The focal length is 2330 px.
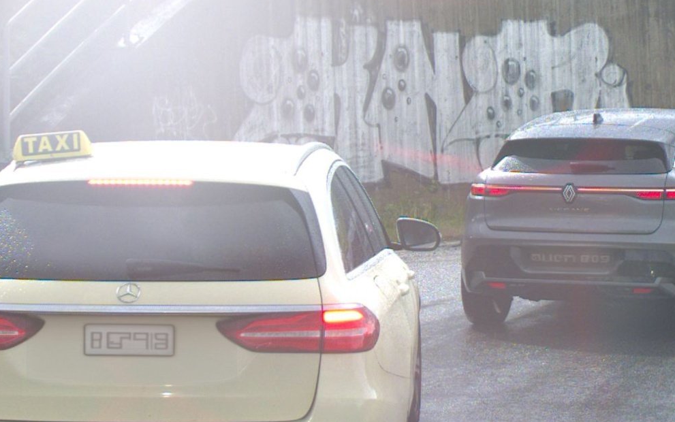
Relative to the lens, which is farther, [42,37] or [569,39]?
[569,39]

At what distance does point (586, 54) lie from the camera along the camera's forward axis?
92.3 feet

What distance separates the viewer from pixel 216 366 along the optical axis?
761 cm

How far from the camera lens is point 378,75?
25.6 meters

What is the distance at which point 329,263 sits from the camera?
7.72 m

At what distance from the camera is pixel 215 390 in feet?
25.0

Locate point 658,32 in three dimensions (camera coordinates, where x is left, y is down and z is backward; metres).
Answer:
(-3.99, -2.20, -28.95)

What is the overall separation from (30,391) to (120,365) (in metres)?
0.31

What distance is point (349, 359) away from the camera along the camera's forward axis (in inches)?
302

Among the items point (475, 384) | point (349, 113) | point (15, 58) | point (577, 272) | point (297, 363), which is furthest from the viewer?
point (349, 113)

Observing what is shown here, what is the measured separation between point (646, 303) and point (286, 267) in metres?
8.06

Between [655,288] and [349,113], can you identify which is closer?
[655,288]

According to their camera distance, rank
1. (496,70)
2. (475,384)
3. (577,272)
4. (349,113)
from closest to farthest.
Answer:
(475,384) < (577,272) < (349,113) < (496,70)

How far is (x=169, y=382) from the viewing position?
25.1 feet

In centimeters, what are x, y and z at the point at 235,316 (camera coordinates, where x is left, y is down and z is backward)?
(33, 34, -761)

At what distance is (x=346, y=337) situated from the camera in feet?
25.3

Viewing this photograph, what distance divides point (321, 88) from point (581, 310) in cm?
956

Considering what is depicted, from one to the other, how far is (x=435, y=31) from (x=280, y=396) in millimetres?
18897

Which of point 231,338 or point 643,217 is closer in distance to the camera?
point 231,338

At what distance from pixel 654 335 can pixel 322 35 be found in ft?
32.4

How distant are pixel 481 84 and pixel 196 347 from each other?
1944 centimetres

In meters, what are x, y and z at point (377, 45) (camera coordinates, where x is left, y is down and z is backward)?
(-0.44, -1.80, -25.64)

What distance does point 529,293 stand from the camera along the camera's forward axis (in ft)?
51.8
